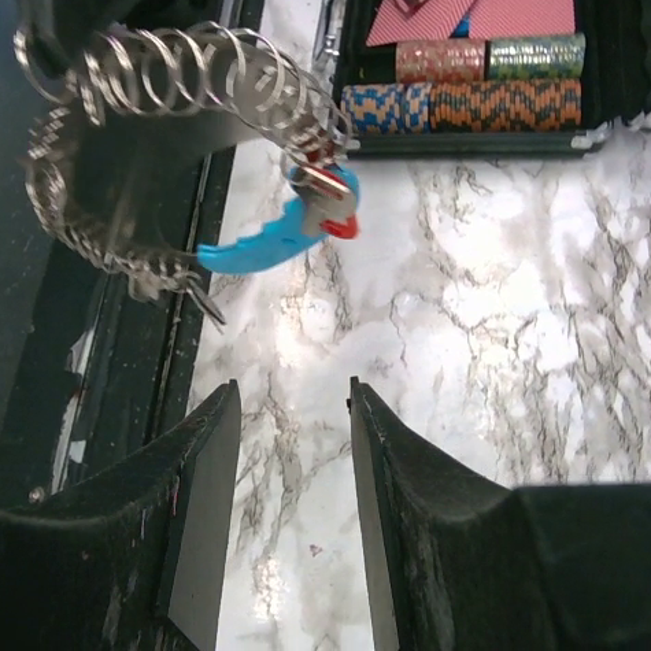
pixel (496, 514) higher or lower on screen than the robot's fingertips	lower
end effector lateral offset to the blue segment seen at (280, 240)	0.3 inches to the left
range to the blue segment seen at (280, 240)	8.3 inches
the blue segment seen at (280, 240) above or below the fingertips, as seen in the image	above
